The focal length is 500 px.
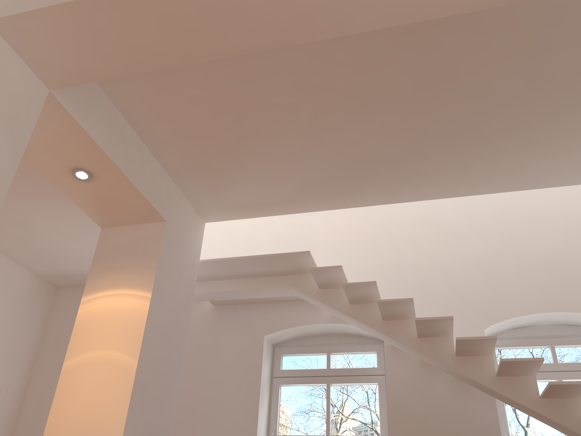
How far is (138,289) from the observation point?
3.97 meters

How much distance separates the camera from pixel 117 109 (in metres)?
3.70

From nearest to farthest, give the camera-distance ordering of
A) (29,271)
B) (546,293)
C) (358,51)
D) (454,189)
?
(358,51), (454,189), (546,293), (29,271)

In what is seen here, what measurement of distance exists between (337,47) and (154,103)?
1.39m

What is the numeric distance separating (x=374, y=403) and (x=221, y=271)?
327 cm

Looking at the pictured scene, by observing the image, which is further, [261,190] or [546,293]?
[546,293]

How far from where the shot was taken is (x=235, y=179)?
14.4 ft

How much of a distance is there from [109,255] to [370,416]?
14.4 ft

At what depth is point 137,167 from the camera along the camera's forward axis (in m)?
3.90

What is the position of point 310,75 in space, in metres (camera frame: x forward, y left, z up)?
(3.34, -0.13, 0.94)

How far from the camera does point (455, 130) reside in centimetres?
373

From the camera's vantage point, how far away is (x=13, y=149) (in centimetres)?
269

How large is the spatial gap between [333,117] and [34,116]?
6.40ft

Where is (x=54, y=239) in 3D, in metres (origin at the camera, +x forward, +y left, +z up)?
(5.49, 2.58, -0.23)

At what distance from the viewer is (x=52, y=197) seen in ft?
15.6

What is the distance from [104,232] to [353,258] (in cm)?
276

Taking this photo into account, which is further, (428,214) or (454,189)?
(428,214)

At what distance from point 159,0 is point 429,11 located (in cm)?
132

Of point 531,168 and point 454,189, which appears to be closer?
point 531,168

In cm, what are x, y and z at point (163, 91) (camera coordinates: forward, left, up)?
(352, 89, 89)

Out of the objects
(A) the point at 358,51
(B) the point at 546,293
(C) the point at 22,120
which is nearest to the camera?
(C) the point at 22,120

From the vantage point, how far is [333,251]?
19.3 ft

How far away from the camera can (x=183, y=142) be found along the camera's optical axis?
399 cm
